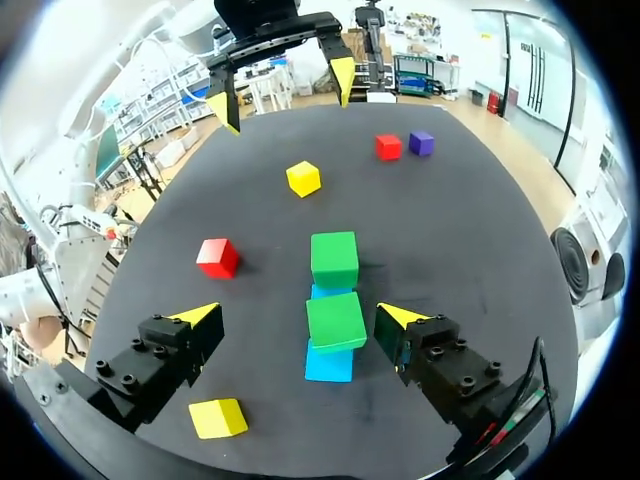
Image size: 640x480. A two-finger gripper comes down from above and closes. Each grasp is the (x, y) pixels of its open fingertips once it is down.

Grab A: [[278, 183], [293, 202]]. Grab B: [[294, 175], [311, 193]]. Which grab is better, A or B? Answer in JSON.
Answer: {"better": "B", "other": "slips"}

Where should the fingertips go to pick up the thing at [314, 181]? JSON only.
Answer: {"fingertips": [[287, 192], [321, 175]]}

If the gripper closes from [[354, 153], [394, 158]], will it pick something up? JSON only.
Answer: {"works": false, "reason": "slips"}

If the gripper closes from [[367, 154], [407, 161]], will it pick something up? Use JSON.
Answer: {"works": false, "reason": "slips"}

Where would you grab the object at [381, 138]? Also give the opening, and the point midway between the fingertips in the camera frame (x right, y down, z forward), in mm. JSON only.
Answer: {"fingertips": [[368, 149], [406, 153]], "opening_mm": 62, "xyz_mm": [127, -127, 295]}

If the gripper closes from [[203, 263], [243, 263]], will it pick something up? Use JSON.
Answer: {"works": true}

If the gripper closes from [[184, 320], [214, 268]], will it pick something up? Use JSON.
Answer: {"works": false, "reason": "finger_hits_object"}

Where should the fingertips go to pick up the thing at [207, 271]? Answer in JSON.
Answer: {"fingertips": [[210, 290], [230, 239]]}

